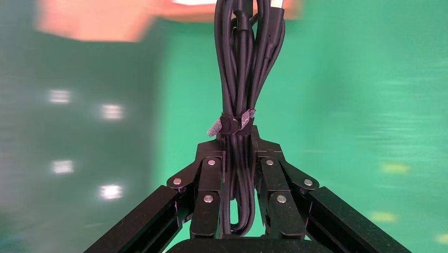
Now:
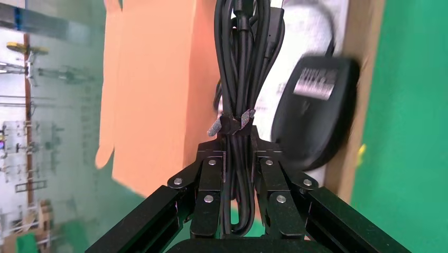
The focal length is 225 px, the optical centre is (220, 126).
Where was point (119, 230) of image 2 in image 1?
on the gripper
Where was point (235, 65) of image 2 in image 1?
moved
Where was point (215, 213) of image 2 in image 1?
on the gripper
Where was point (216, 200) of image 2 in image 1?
on the gripper
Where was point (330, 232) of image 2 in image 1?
on the gripper
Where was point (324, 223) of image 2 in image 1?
on the gripper
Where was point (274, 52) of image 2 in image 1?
on the gripper
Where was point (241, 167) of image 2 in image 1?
moved
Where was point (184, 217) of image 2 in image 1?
on the gripper
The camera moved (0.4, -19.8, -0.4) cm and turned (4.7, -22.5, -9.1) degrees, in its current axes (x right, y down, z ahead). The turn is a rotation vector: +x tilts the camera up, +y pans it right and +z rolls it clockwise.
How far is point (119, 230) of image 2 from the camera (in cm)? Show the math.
Same point in image 1: it moves with the camera, so can't triangulate
Depth ~ 7.8 cm
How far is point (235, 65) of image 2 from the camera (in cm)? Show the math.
Same point in image 1: it moved, so can't triangulate
Depth ~ 13.4 cm
